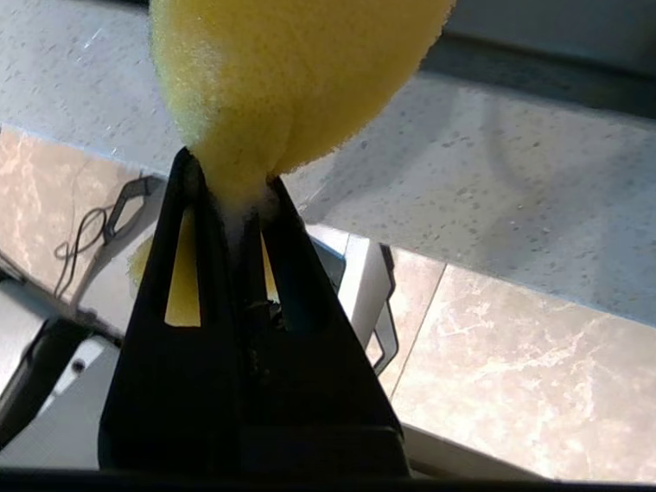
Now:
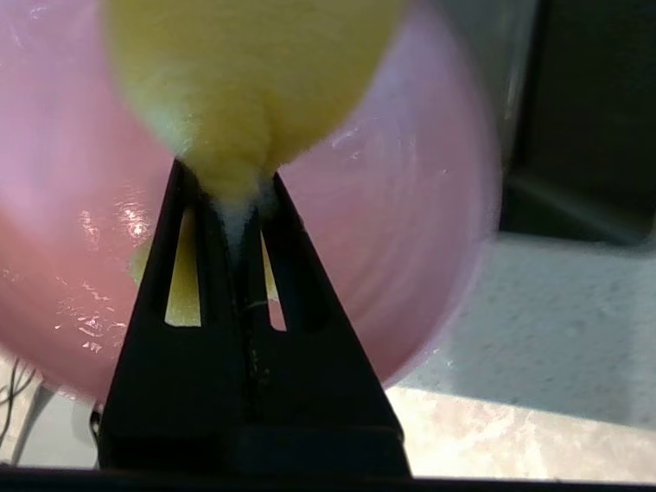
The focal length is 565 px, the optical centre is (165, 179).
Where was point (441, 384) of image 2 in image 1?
[617, 305]
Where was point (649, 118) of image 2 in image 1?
out of view
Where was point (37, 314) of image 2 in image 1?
hidden
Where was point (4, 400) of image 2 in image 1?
[66, 256]
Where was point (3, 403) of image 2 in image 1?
[64, 258]
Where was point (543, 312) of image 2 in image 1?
out of view
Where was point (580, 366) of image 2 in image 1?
out of view
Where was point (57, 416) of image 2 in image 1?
[115, 277]
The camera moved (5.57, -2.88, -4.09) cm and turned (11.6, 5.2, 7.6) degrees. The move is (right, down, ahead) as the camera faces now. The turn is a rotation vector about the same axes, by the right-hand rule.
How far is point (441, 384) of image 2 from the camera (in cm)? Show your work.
Same point in image 1: (617, 305)
Lens distortion: too large to triangulate
Estimated depth ≈ 33.9 cm
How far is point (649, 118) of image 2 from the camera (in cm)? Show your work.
Same point in image 1: out of view, so can't triangulate
Estimated depth ≈ 32.1 cm
